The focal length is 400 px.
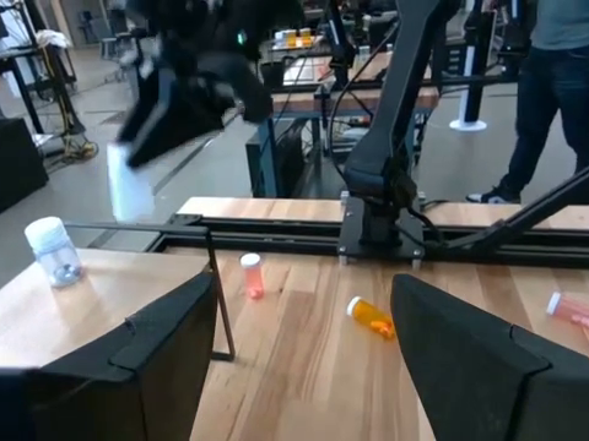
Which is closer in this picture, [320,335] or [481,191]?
[320,335]

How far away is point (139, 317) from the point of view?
0.243 feet

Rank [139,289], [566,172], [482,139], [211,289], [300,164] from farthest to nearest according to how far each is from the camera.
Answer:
[482,139], [566,172], [300,164], [139,289], [211,289]

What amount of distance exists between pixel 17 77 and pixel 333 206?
4.149 metres

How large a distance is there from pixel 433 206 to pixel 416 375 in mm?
669

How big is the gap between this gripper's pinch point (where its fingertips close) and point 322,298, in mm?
452

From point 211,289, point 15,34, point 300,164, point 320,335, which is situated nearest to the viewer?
point 211,289

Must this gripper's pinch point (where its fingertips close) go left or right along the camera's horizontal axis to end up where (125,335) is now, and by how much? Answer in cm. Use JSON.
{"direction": "left", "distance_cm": 3.4}

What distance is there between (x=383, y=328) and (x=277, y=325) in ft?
0.435

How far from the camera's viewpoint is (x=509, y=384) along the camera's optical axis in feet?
0.211

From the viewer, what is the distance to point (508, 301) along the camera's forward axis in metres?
0.517

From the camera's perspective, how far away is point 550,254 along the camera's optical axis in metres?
0.564

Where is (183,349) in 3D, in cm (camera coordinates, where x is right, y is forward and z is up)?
(-2.1, 7.3, -2.4)

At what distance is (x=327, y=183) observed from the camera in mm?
2480

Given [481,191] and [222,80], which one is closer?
[222,80]

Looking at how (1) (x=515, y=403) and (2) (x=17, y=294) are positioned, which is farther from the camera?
(2) (x=17, y=294)

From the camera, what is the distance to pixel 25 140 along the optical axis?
3014mm

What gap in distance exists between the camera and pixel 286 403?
41.5 cm

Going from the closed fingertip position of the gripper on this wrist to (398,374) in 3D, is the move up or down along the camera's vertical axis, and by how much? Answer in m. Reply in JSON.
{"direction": "down", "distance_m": 0.148}

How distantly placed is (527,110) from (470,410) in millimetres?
2039

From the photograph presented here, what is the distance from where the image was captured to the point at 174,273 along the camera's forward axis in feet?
1.246

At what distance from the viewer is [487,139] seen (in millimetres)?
3174

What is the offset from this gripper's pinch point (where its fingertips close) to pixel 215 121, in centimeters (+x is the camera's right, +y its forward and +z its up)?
(-7.4, 23.4, 10.6)

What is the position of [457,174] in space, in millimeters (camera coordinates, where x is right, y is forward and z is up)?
(1077, 2690, 306)

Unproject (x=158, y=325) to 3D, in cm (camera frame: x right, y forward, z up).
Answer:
(-2.5, 7.1, -1.9)

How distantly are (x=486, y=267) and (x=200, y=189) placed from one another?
8.541 feet

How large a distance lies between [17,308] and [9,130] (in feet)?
10.622
